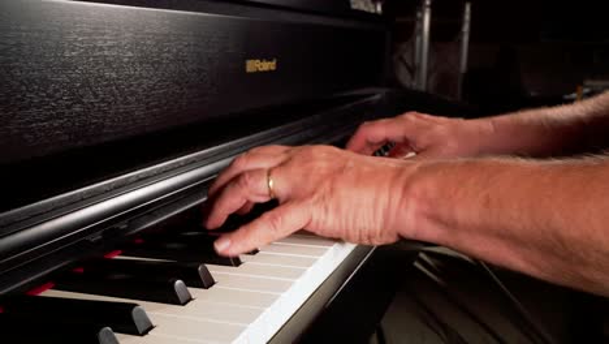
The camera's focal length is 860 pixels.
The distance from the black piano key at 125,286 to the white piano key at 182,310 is 4.5 cm.
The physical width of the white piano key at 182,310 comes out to 1.8 cm.
